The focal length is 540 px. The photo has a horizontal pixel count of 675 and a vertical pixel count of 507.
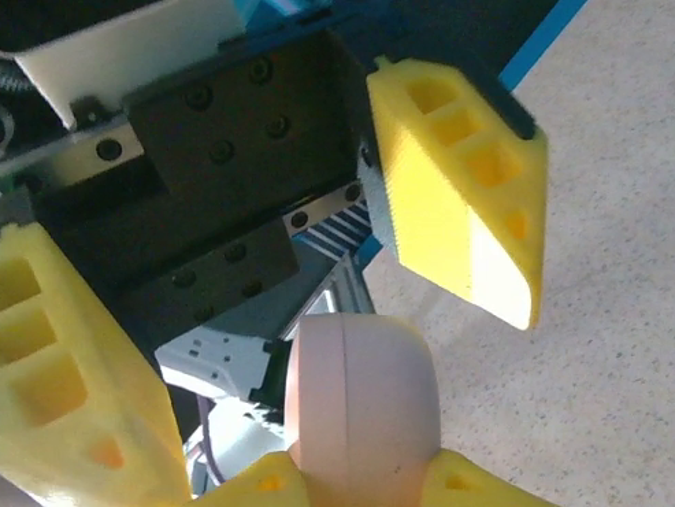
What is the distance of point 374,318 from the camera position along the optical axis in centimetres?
9.8

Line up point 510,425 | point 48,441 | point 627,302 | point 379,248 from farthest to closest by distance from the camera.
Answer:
point 379,248 → point 510,425 → point 627,302 → point 48,441

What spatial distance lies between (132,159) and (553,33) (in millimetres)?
653

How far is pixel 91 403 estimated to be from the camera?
0.307ft

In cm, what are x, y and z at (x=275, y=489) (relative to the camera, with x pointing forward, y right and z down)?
(7.6, -0.9, 3.4)

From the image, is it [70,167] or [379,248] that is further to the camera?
[379,248]

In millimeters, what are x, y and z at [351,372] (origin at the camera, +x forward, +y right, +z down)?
(87, 2, 19)

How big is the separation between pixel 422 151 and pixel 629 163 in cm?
41.6

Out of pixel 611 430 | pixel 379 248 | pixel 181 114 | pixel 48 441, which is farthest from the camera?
pixel 379 248

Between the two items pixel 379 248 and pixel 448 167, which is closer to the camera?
pixel 448 167

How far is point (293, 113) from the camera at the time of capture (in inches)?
5.65

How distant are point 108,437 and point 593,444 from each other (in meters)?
0.355

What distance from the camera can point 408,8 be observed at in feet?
2.220

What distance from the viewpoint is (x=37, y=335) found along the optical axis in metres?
0.105

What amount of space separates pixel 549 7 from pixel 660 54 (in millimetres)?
251

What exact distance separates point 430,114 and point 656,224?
1.190 feet

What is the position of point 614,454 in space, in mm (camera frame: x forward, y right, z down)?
(340, 185, 134)

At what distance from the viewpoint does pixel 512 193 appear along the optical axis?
0.104 metres

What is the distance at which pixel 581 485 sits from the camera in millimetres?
348

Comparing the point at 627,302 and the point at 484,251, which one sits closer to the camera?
the point at 484,251

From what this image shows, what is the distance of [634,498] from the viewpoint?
31.5 cm

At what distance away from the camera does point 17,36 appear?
10.4 centimetres

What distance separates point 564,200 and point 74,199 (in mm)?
454
